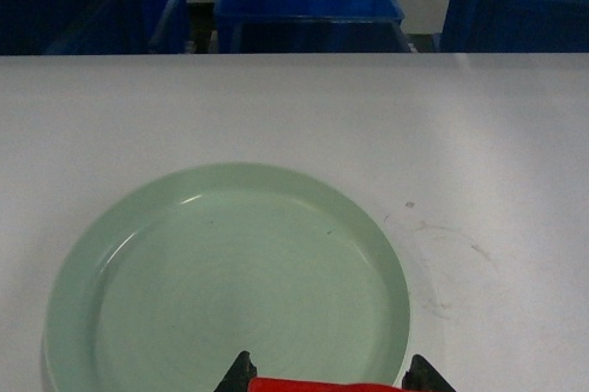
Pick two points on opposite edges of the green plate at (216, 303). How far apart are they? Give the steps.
True size ≈ 18.5 cm
Endpoints: (48, 367), (385, 239)
Apparent size = √((385 - 48)² + (367 - 239)²) = 360 px
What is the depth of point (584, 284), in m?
0.281
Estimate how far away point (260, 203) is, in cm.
30.3
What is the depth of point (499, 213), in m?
0.312
